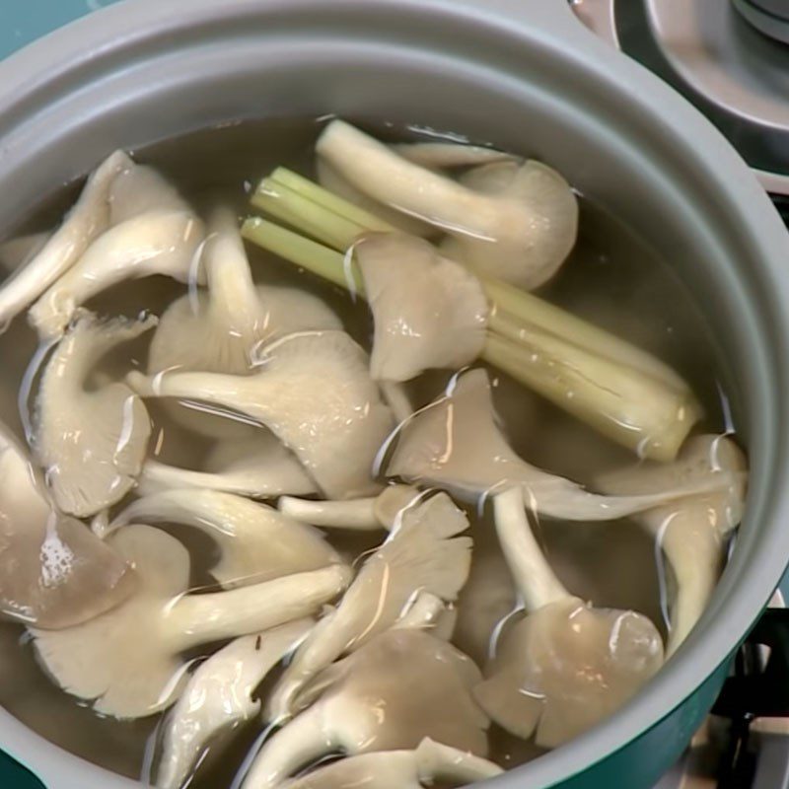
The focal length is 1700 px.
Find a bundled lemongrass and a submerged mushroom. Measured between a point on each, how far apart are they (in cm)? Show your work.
Bundled lemongrass: pixel (510, 333), depth ≈ 44.1 cm
Submerged mushroom: pixel (490, 462), depth ≈ 42.0 cm
Difference across the image ≈ 3.3 cm
Depth difference = 44.1 − 42.0 = 2.1 cm
Straight-line distance = √(difference across the image² + depth difference²) = √(3.3² + 2.1²) = 3.9 cm
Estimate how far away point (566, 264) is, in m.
0.461
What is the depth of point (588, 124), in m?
0.442
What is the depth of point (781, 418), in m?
0.387
